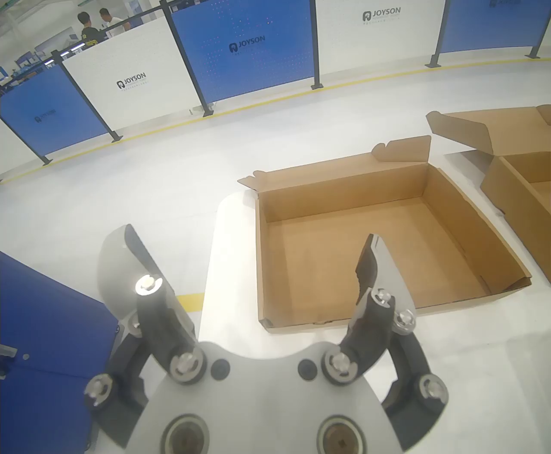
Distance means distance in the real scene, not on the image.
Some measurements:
| direct distance the spot at (209,207)–the spot at (295,155) | 87 centimeters |
| camera range to the spot at (120,116) | 280 centimeters |
| distance camera to the spot at (103,163) | 259 centimeters |
| the spot at (233,151) range from camera | 208 centimeters |
| depth to the spot at (261,235) | 33 centimeters |
